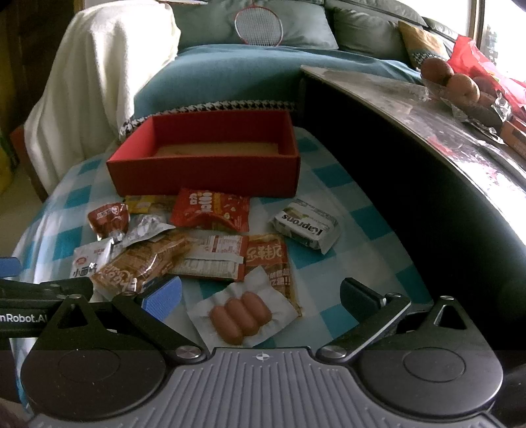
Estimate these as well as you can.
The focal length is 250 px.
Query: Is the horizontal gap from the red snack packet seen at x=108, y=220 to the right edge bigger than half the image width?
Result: Yes.
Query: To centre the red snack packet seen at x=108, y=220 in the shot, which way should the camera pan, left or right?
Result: Left.
